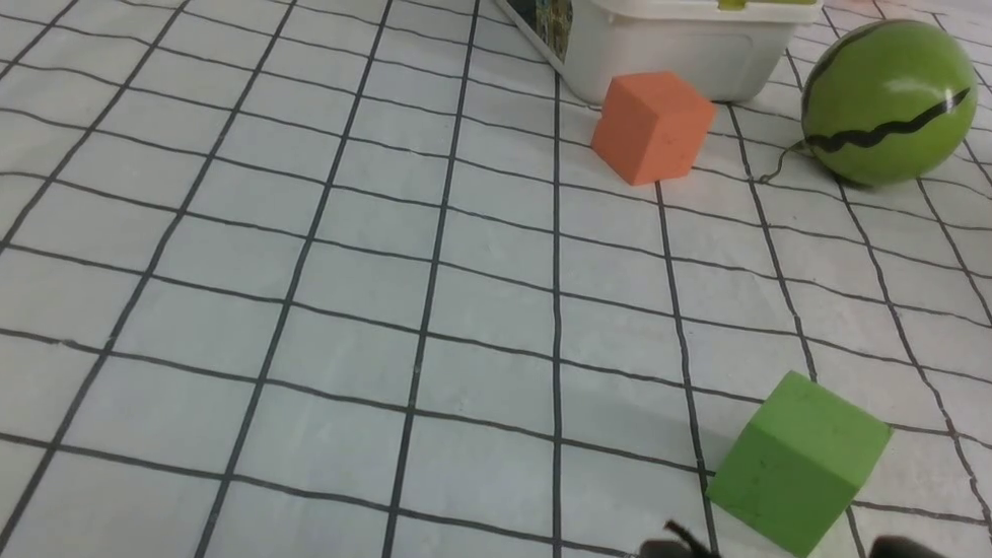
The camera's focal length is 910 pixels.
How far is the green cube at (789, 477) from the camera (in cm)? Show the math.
Actual span ≈ 4.8 cm
Edge pixels: (755, 530), (841, 398)
Span in the image = √((841 - 755)² + (530 - 398)²) = 158 px
Distance = focal length · actual span / span in the image = 910 · 4.8 / 158 = 27.6 cm
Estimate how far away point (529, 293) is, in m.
0.348
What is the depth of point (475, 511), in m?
0.268
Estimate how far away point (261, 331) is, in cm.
30.5
